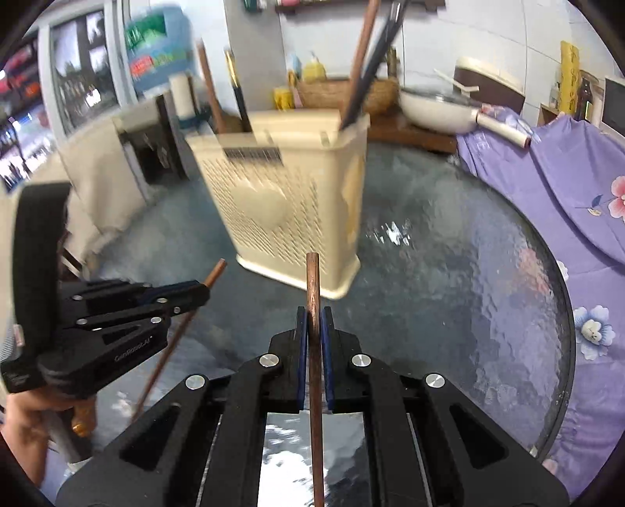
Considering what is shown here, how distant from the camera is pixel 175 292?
15.4 centimetres

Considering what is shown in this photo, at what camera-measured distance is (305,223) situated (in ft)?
0.587

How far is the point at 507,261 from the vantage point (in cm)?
23.7

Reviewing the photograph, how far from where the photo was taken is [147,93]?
0.653 m

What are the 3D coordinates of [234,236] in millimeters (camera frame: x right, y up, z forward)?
(-82, 16, 247)

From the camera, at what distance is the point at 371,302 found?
0.227 metres

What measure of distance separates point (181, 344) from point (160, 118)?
2.722 feet

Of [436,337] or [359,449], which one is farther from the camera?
[436,337]

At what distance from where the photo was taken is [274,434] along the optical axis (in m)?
0.145

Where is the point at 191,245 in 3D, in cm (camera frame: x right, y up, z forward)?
(-17.5, 0.9, 31.9)

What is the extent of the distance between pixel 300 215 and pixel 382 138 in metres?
0.605

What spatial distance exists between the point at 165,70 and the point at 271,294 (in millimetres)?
974

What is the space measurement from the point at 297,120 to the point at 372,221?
17.5 cm

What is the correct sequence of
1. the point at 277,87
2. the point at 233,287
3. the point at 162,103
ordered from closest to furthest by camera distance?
the point at 233,287
the point at 162,103
the point at 277,87

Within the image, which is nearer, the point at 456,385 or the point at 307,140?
the point at 307,140

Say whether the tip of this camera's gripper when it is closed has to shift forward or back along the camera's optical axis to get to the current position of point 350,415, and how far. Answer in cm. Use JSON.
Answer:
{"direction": "forward", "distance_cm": 2.3}

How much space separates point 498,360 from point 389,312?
125mm

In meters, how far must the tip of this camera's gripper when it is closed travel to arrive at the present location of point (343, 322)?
0.095

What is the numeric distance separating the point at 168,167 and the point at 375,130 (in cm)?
80.1

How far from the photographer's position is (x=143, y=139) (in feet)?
2.426

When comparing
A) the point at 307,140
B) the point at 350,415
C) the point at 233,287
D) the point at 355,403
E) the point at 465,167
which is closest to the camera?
the point at 355,403

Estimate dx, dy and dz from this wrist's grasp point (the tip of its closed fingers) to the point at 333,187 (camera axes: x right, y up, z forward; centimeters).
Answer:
(1.2, 7.6, 1.7)

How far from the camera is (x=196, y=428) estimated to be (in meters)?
0.046

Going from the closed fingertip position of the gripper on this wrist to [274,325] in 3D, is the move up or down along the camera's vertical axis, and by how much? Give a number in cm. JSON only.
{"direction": "down", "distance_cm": 3.3}

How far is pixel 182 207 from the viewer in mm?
406

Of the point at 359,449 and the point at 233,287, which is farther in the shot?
the point at 233,287

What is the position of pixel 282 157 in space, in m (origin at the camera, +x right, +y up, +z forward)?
(-0.019, 0.060, 0.143)
